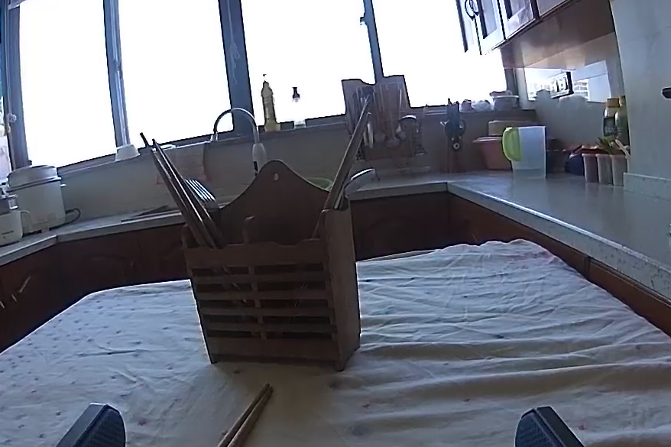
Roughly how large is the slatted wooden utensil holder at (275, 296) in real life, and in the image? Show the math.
Actual size ≈ 18.9 cm
Edge pixels: (262, 168), (278, 361)
Size in the image = √((278 − 262)² + (361 − 168)²) = 194 px
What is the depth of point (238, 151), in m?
2.003
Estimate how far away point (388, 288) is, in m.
0.609
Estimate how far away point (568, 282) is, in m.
0.530
